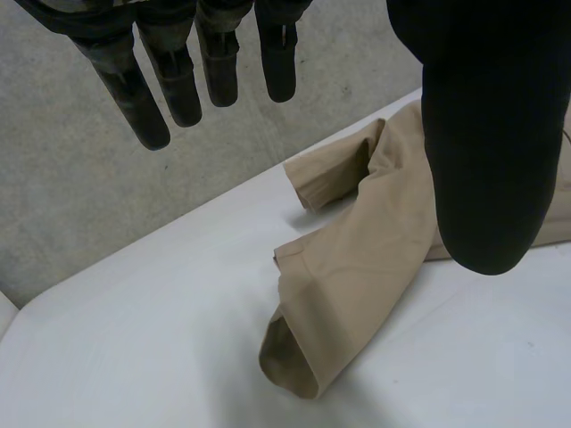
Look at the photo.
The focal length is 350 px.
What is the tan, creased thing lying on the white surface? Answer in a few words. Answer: A piece of fabric or clothing
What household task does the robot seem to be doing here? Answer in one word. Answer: Folding
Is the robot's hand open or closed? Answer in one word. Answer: Open
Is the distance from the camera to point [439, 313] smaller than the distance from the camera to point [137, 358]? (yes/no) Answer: Yes.
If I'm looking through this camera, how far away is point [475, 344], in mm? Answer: 221
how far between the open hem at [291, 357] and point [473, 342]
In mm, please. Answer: 127
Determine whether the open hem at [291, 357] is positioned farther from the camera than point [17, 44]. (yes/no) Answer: No.
